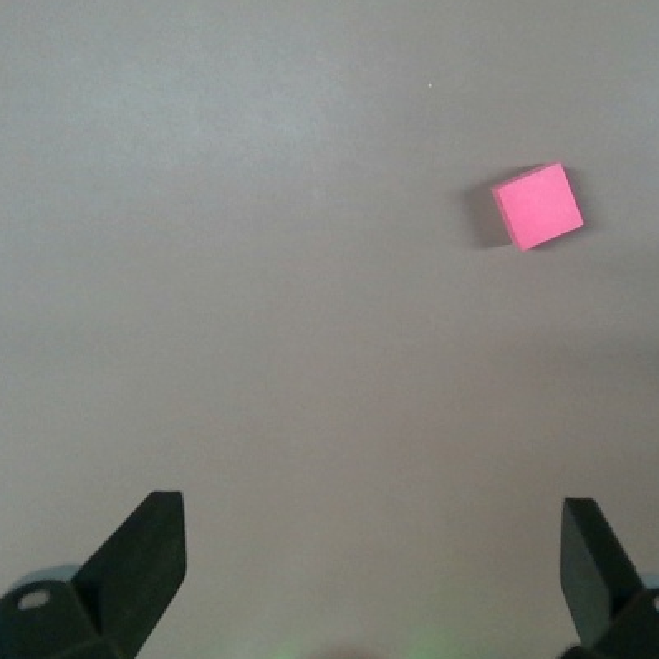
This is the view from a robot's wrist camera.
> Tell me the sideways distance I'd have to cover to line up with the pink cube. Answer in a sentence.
The horizontal offset in the image from the tool tip to the pink cube is 5 inches to the right.
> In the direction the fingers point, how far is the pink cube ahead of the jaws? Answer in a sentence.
Ignoring sideways offset, the pink cube is ahead of the fingertips along the gripper's axis by 16 inches.
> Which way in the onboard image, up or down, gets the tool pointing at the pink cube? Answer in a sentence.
In my own camera frame, to point at the pink cube I have to go up.
